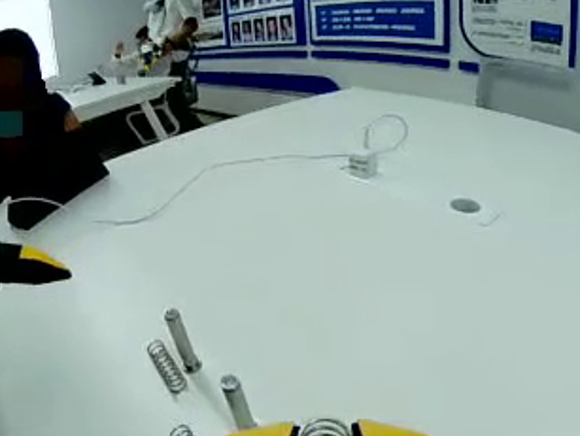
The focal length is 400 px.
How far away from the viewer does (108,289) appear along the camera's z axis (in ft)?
1.31

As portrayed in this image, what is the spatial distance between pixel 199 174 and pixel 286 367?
45.7cm

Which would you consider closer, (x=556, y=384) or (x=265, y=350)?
(x=556, y=384)

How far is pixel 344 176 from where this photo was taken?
601 mm

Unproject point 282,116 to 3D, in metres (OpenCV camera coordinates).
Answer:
(-0.022, -0.262, 1.002)

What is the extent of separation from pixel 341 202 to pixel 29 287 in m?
0.42

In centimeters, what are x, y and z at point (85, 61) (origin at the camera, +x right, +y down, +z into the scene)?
(-236.3, -179.8, 388.7)

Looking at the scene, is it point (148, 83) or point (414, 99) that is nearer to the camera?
point (414, 99)

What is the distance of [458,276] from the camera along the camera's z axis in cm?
36.0

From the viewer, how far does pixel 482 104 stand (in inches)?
38.64

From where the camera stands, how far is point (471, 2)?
1.83 metres

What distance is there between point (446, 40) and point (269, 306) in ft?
7.37

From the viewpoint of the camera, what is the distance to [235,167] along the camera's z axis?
2.260 feet

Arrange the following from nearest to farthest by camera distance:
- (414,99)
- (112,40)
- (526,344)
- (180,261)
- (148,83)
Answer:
(526,344), (180,261), (414,99), (148,83), (112,40)

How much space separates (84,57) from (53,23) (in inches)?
22.84

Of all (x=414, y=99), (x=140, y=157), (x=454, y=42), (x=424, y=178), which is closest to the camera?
(x=424, y=178)

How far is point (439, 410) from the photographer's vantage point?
0.23 m

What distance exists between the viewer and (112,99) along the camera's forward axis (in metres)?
2.02

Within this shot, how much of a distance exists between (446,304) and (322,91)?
2947 millimetres

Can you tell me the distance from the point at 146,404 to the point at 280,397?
103 mm

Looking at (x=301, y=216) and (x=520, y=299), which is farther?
(x=301, y=216)

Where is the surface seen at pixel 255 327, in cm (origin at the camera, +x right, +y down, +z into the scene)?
(-3.0, 9.3, 33.0)

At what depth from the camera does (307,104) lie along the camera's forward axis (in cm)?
110.0
